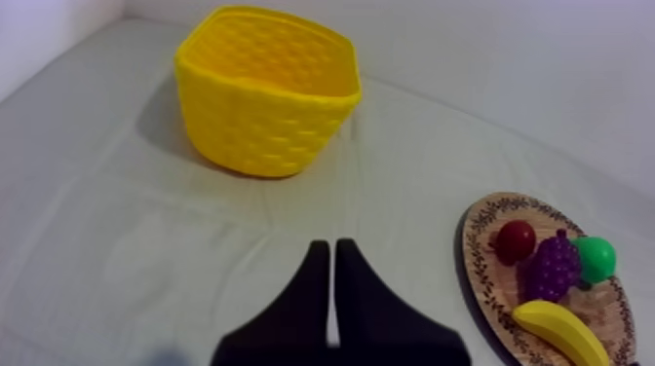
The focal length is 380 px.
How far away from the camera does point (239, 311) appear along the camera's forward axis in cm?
29.2

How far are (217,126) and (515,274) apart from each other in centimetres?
37.0

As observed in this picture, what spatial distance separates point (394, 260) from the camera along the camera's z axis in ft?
1.227

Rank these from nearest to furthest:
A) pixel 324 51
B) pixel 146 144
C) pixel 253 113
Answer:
pixel 253 113
pixel 146 144
pixel 324 51

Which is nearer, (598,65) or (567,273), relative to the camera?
(567,273)

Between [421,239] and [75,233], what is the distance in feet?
1.183

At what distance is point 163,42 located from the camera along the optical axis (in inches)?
24.66

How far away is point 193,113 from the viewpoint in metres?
0.369

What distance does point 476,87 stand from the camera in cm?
68.0

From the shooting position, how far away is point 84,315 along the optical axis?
245mm

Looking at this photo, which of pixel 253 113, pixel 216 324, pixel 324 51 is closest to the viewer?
pixel 216 324

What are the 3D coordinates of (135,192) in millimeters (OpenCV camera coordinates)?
(-200, 7, 358)

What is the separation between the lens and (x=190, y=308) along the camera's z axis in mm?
282

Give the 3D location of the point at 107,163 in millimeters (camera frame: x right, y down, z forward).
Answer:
(-250, -26, 377)

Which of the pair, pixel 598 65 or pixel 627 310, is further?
pixel 598 65

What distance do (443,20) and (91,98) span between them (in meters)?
0.599

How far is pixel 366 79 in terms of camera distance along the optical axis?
27.43 inches

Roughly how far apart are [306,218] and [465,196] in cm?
23.2

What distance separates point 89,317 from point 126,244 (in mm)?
82

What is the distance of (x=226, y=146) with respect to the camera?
1.265 ft

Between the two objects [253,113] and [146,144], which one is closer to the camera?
[253,113]

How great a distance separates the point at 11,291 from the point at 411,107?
645 millimetres

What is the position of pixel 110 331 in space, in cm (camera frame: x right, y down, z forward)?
(-17.0, 11.5, 24.4)
